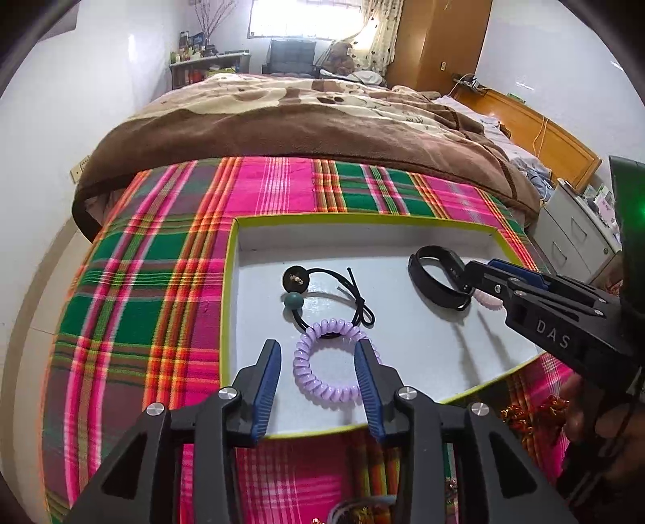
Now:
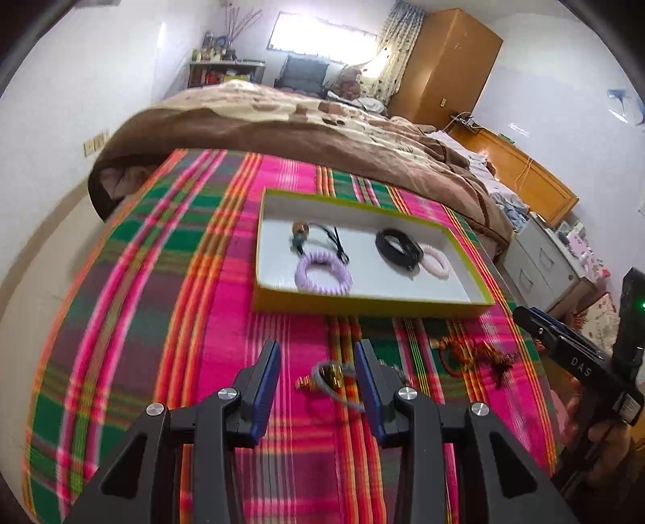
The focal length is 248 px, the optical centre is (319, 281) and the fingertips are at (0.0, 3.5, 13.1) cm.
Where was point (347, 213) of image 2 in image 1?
[365, 231]
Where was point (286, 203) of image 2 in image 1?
[273, 233]
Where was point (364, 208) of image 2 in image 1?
[389, 222]
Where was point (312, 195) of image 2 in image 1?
[311, 212]
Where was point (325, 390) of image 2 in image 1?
out of view
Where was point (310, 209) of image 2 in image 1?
[310, 234]
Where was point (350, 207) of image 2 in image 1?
[369, 223]
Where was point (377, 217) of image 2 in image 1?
[408, 231]
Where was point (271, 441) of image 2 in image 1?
out of view
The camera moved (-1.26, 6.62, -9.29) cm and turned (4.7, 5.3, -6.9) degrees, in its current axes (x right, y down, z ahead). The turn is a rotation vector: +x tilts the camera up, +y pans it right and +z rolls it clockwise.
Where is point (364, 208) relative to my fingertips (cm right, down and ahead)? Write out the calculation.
Match in image 1: (389, 222)
Lens distortion: small
Without the rotation = (389, 222) rotated by (-4.7, -5.3, 6.9) degrees = (369, 251)
Parallax in y = 251 - 208 = 43 px
Pixels from centre = 251 - 281 = -30 px
Depth = (focal length · move down - pixels from centre · move ahead) / parallax = (248 · 6.62 - (-30) · (-9.29)) / 43 = (1641.76 - 278.7) / 43 = 1363.06 / 43 = 31.7 cm
Right of the camera ≈ 6.0 cm
Down from the camera ≈ -9.7 cm
From the fingertips = (right, down, depth) - fingertips = (6.0, -9.7, 31.7) - (0.0, 3.5, 13.1) = (6.0, -13.2, 18.6) cm
Would the fingertips close on that exact spot? no
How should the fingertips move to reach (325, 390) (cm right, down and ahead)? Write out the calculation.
Match in image 1: out of view, so can't triangulate
Depth ≈ 15.1 cm
Right of the camera ≈ 0.4 cm
Down from the camera ≈ 7.1 cm
From the fingertips = (right, down, depth) - fingertips = (0.4, 7.1, 15.1) - (0.0, 3.5, 13.1) = (0.4, 3.6, 2.0) cm
Would the fingertips close on that exact spot? no
